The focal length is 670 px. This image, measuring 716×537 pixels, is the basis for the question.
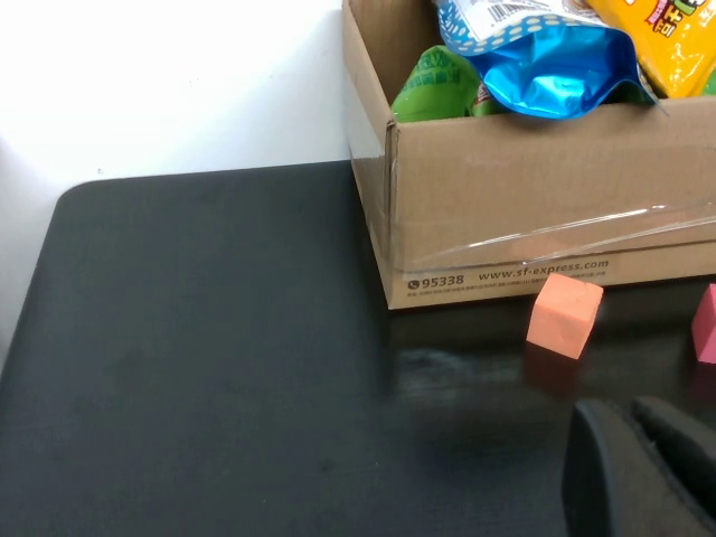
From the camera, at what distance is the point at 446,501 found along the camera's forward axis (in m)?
0.374

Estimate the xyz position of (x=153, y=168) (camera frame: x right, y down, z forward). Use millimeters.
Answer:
(-186, -102, 632)

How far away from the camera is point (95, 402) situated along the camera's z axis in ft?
1.426

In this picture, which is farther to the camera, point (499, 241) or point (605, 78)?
point (499, 241)

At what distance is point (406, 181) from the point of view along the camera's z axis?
412 mm

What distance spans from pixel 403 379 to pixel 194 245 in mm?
224

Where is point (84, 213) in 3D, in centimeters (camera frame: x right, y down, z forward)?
(-23.9, -5.7, 60.3)

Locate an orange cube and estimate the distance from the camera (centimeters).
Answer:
(564, 317), 44.3 centimeters

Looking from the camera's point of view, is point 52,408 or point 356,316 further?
point 356,316

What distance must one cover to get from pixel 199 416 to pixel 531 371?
0.216 meters

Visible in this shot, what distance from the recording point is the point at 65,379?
0.450m

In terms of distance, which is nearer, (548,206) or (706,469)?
(706,469)

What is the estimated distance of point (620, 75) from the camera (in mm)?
377

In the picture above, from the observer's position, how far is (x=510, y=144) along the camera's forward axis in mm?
403

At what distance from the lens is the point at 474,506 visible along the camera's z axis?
0.372 meters

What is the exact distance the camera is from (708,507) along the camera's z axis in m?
0.086

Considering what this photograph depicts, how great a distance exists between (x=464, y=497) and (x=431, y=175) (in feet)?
0.618

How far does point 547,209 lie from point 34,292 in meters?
0.382
